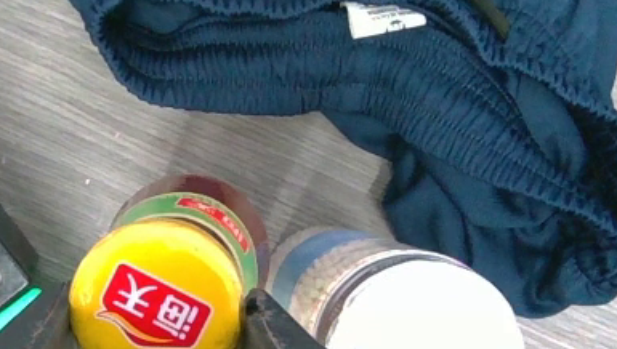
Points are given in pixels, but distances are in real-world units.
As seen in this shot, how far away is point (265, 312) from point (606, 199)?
10.41 inches

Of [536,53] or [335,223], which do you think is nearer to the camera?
[536,53]

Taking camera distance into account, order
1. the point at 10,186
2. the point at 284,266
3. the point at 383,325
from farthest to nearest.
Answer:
1. the point at 10,186
2. the point at 284,266
3. the point at 383,325

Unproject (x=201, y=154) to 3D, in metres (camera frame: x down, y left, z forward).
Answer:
(-0.010, 0.053, 0.339)

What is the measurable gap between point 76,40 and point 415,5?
158 millimetres

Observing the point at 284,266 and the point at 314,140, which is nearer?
the point at 284,266

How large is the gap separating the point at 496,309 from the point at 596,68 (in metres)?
0.189

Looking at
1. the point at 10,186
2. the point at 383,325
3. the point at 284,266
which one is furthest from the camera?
the point at 10,186

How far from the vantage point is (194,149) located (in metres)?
0.338

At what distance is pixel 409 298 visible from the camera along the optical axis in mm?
199

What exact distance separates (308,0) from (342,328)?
0.147 m

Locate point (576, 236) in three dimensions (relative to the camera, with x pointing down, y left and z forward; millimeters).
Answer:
(28, -114, 329)

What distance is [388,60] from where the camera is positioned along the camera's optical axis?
317 millimetres

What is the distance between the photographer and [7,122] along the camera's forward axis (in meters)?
0.323

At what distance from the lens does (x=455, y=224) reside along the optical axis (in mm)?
324

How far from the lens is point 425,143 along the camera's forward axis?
0.306m

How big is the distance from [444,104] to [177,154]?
4.89 inches

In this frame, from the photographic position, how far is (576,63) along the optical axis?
1.092 ft

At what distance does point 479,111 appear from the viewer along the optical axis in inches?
12.08

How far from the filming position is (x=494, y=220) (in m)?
0.319

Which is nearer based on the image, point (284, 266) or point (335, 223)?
point (284, 266)

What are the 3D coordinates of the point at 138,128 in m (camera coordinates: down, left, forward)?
(-0.023, 0.083, 0.333)

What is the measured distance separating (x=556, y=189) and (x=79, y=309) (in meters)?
0.222
